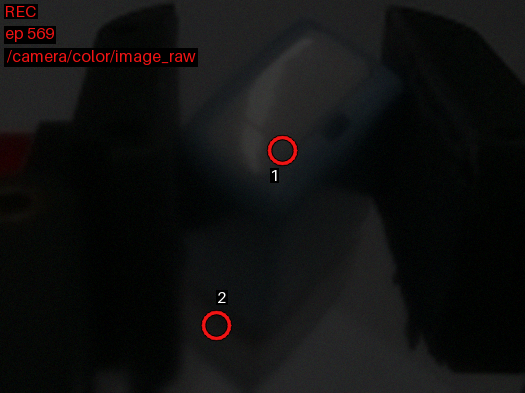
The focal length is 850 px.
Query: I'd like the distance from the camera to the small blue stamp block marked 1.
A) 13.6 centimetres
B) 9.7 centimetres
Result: B)
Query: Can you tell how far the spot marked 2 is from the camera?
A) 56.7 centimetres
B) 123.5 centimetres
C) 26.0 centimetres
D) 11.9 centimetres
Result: D)
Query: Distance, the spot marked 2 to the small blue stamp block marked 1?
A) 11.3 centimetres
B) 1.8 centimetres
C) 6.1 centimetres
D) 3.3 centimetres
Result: D)
